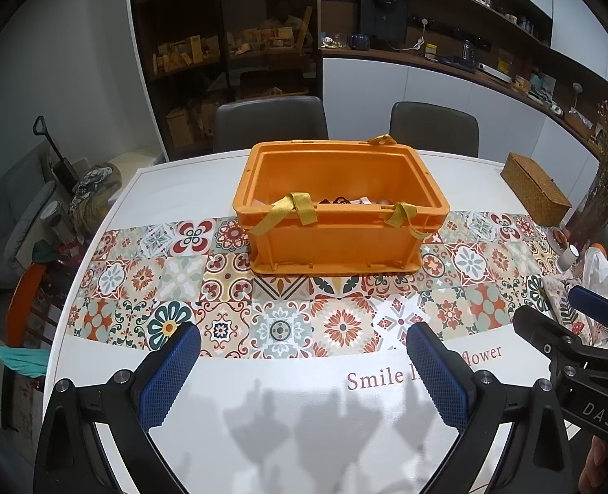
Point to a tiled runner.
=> (224, 278)
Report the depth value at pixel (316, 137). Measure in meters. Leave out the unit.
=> 0.789
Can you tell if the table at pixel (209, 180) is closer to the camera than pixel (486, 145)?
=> yes
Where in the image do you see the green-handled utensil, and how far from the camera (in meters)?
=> not in this picture
